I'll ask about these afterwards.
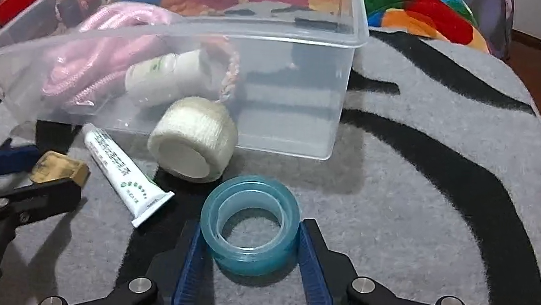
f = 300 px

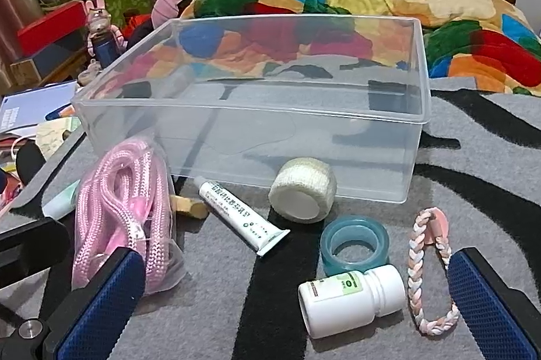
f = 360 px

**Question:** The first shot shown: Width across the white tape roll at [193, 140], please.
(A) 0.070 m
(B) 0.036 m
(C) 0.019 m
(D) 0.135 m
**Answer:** B

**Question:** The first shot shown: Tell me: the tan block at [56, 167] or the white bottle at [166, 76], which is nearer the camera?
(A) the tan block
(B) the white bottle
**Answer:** B

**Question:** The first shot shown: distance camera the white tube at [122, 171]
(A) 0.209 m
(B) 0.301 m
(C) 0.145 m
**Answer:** C

